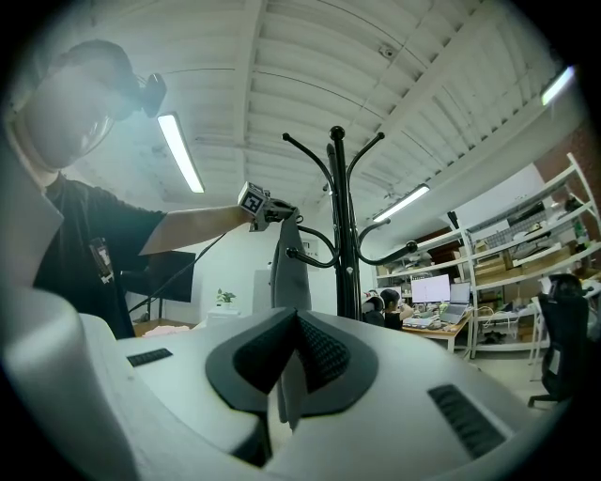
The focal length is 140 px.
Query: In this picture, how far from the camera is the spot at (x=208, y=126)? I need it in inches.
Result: Close to 47 inches.
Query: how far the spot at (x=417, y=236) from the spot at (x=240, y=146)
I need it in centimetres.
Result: Looks like 472 centimetres.
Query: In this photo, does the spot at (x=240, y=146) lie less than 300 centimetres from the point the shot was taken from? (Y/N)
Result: Y.
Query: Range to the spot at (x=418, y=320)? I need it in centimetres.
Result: The depth is 118 centimetres.
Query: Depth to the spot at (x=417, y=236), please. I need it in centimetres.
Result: 342 centimetres.
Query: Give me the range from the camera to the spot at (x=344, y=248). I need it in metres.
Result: Its depth is about 0.27 metres.
